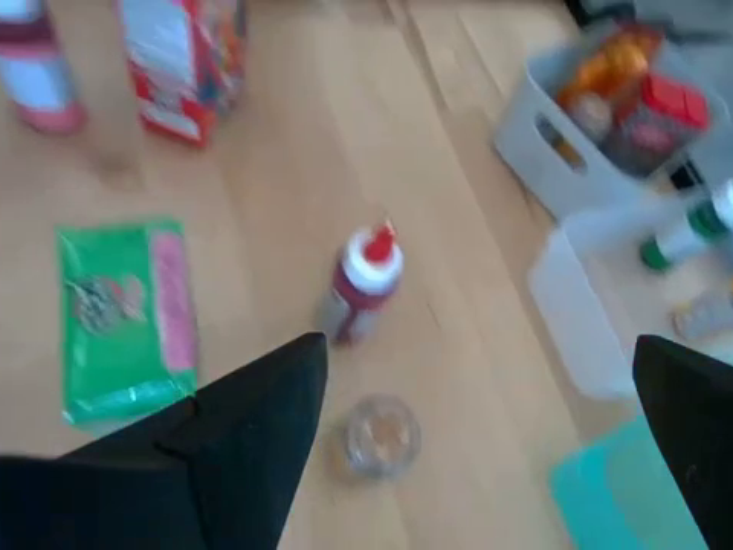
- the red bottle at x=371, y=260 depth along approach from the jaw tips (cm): 13.1
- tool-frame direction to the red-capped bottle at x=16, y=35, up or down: up
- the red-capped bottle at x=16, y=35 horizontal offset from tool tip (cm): left by 23.0
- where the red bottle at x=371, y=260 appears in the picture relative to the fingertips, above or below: above
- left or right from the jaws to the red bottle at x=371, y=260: left
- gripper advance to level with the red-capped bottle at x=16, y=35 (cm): 18.5
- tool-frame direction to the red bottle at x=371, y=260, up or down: down
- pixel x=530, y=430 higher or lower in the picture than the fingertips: lower
